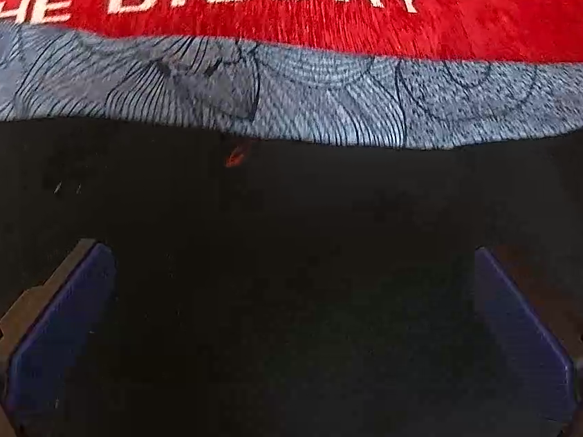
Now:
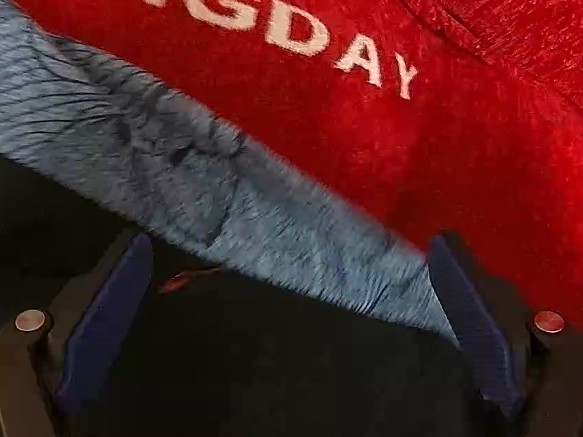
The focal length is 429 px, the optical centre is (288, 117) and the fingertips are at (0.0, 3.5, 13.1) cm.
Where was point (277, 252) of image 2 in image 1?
[306, 112]
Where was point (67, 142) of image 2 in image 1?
[123, 89]
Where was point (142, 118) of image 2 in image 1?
[177, 55]
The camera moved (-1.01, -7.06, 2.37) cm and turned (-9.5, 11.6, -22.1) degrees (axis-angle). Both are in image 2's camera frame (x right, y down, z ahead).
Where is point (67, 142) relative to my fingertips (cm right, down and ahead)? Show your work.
Match in image 1: (123, 89)
Lens distortion: large, but it has little effect on this depth
Corrected for the turn = (123, 89) rotated by (9.5, -11.6, 22.1) degrees = (48, -77)
Shift in y = -77 - 142 = -219 px
Pixels from centre = -77 - 117 = -194 px
Depth = (focal length · move down - pixels from centre · move ahead) / shift = (429 · (-7.06) - (-194) · 2.37) / (-219) = (-3028.74 - (-459.78)) / (-219) = -2568.96 / (-219) = 11.7 cm
Right of the camera ≈ -6.7 cm
Down from the camera ≈ 0.7 cm
From the fingertips = (right, down, depth) - fingertips = (-6.7, 0.7, 11.7) - (0.0, 3.5, 13.1) = (-6.7, -2.8, -1.4) cm
Between the fingers? no
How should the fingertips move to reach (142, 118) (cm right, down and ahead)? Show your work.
Match in image 1: (177, 55)
Lens distortion: small
Corrected for the turn = (177, 55) rotated by (9.5, -11.6, 22.1) degrees = (123, -86)
Shift in y = -86 - 118 = -204 px
Pixels from centre = -86 - 117 = -203 px
Depth = (focal length · move down - pixels from centre · move ahead) / shift = (429 · (-7.06) - (-203) · 2.37) / (-204) = (-3028.74 - (-481.11)) / (-204) = -2547.63 / (-204) = 12.5 cm
Right of the camera = (x - centre x) · depth / focal length = (142 - 288) · 12.5 / 429 = -4.3 cm
Down from the camera = (y - centre y) · depth / focal length = (118 - 117) · 12.5 / 429 = 0.0 cm
From the fingertips = (right, down, depth) - fingertips = (-4.3, 0.0, 12.5) - (0.0, 3.5, 13.1) = (-4.3, -3.5, -0.6) cm
Between the fingers? no
